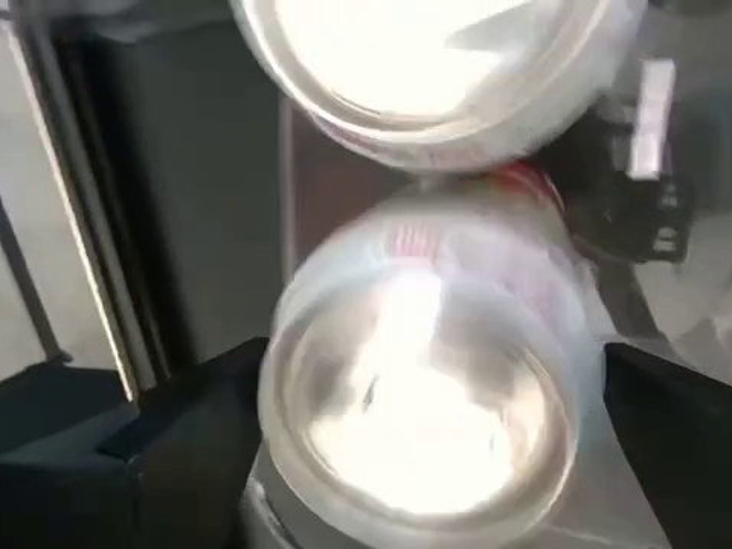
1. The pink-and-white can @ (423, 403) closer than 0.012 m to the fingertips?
nope
